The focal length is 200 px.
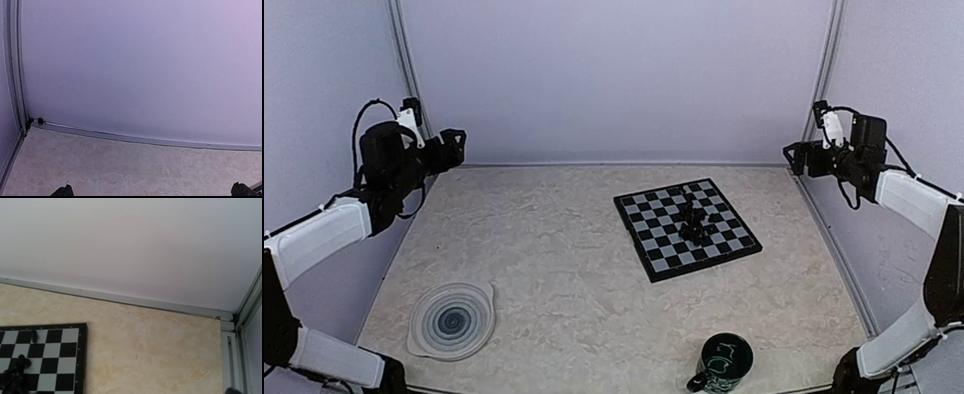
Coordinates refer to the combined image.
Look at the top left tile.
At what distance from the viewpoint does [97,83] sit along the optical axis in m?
0.461

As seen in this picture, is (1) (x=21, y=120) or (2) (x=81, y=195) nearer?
(2) (x=81, y=195)

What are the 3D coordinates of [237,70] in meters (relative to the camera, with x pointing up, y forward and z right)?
(0.068, 0.440, 0.259)

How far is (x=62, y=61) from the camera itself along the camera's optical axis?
427 millimetres

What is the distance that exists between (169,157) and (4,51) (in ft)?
1.538

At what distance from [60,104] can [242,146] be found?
22.77 inches

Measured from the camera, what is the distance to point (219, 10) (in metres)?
0.359

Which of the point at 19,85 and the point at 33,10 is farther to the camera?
the point at 19,85

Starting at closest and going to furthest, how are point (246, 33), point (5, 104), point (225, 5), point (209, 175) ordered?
point (225, 5) → point (246, 33) → point (5, 104) → point (209, 175)

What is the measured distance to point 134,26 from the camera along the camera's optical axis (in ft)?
1.259

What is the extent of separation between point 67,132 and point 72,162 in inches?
3.99

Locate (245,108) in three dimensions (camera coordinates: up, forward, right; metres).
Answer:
(-0.031, 0.510, 0.326)

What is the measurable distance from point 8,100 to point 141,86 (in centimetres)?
33.2

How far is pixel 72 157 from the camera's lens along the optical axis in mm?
442

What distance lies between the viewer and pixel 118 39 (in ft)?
1.313

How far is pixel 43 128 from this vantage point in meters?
0.503

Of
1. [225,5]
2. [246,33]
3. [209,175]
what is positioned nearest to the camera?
[225,5]

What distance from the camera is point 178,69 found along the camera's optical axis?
0.440 m

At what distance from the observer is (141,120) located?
528 mm

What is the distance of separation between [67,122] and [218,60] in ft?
1.367

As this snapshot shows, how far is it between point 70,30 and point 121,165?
31.8 centimetres

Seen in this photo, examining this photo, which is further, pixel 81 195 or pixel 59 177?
pixel 59 177

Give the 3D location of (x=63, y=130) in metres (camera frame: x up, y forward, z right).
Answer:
(-0.086, 0.509, -0.179)
